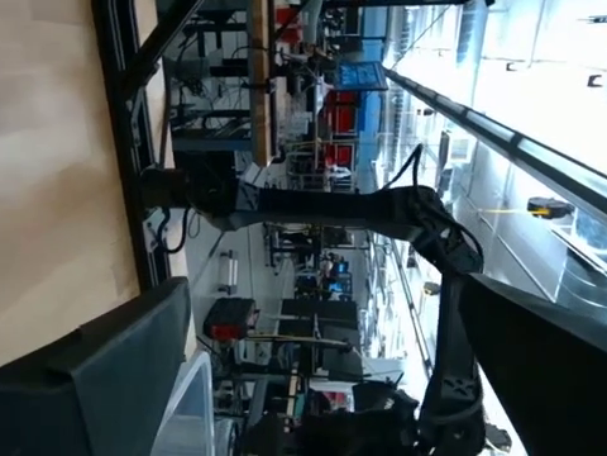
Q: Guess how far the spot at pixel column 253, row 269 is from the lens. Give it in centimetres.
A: Approx. 492.0 centimetres
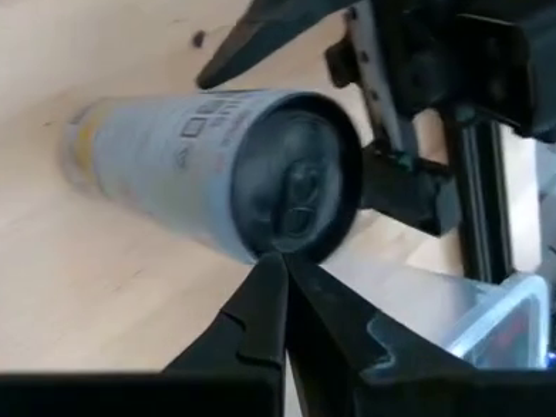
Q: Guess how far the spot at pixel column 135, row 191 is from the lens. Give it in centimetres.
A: Approx. 17.5 centimetres
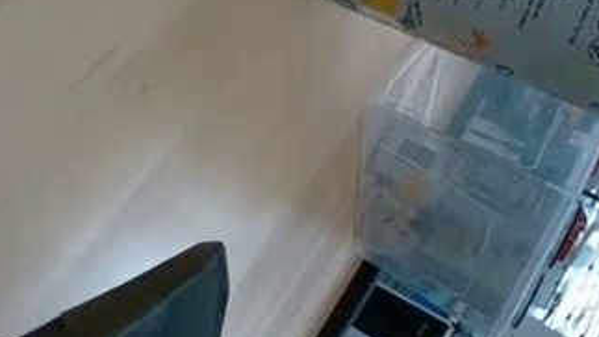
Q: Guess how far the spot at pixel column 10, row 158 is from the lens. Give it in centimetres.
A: Approx. 18.3 centimetres
